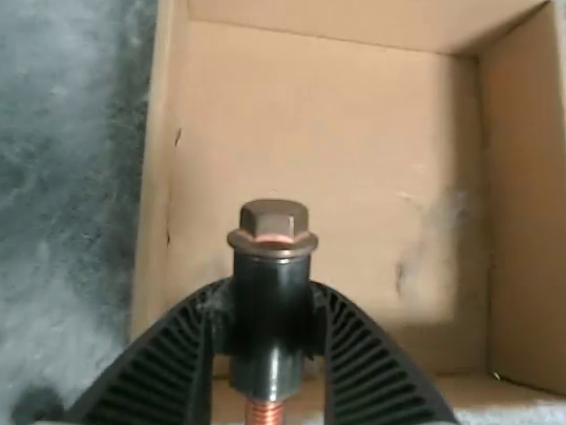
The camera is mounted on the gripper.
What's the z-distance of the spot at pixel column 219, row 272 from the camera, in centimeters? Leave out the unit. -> 19.3
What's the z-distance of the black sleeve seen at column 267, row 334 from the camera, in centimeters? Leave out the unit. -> 11.0
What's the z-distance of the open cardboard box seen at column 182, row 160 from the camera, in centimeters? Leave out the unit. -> 19.8
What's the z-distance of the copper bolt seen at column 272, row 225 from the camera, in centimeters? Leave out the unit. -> 10.7
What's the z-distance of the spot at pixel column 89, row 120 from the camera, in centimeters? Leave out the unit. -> 19.5
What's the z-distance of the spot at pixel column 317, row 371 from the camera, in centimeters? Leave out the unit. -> 18.4
